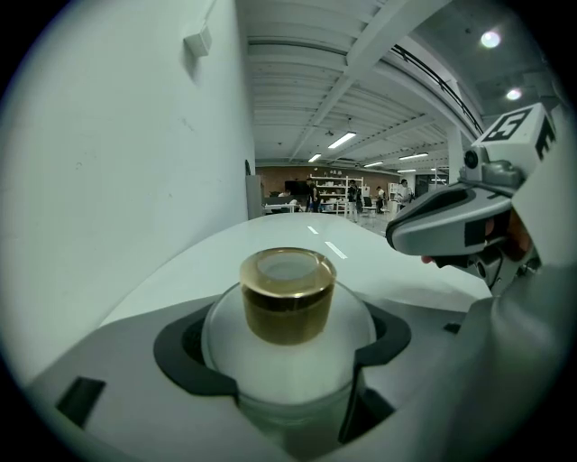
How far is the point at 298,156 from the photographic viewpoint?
4.41 metres

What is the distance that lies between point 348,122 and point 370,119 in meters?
0.50

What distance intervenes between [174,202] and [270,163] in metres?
4.86

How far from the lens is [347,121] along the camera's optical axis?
247.5 cm

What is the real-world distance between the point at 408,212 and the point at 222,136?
0.73 meters

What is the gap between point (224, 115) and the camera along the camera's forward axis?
0.51m

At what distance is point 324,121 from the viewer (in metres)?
2.57

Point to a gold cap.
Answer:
[286, 299]

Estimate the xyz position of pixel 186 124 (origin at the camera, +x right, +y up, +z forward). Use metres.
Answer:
(-0.263, 0.272, 0.249)

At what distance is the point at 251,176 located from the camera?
1175 millimetres

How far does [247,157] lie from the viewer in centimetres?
127.3

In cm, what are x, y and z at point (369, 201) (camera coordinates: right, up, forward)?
(321.9, 114.0, 488.7)

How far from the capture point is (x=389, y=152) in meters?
3.85

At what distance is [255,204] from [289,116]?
2.51 meters

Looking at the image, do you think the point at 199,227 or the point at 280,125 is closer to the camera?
the point at 199,227

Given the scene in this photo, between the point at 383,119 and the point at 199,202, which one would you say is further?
the point at 383,119

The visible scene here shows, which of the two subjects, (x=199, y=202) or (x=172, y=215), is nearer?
(x=172, y=215)

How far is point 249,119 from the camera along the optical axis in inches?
51.66
